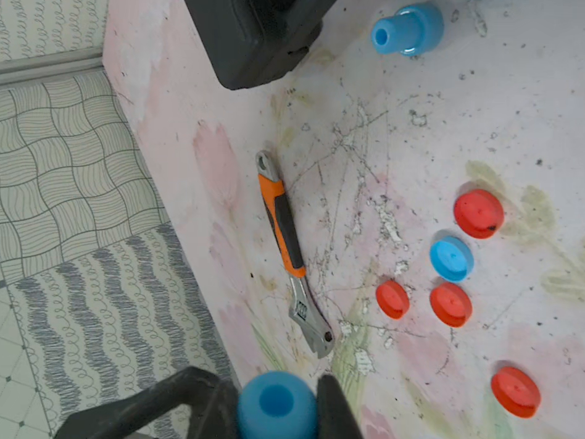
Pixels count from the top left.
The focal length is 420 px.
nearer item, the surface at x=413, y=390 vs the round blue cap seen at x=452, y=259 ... The round blue cap seen at x=452, y=259
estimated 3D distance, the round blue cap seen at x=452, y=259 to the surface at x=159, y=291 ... 56.1cm
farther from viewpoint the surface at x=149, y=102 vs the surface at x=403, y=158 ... The surface at x=149, y=102
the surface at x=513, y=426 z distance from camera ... 29.3cm
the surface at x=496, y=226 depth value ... 24.5cm
